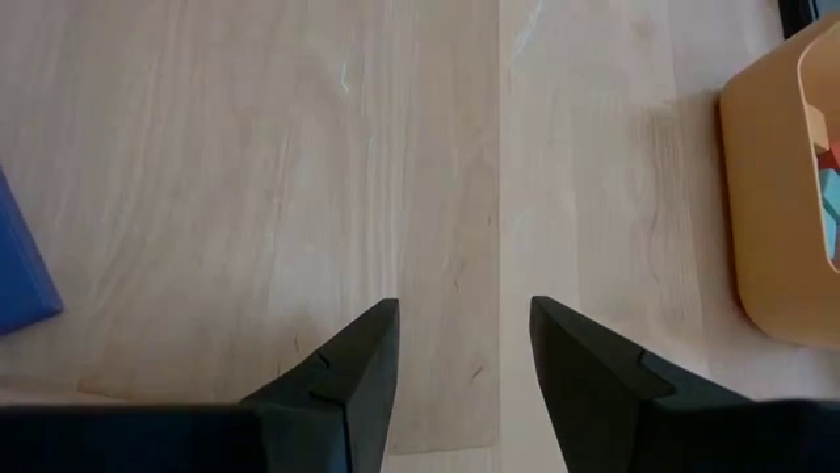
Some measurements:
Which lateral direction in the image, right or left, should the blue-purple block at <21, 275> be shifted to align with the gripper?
Right
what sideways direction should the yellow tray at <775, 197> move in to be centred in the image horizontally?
Left
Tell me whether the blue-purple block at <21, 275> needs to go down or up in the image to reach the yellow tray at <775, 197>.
Up
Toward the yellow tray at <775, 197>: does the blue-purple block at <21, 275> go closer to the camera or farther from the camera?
Farther
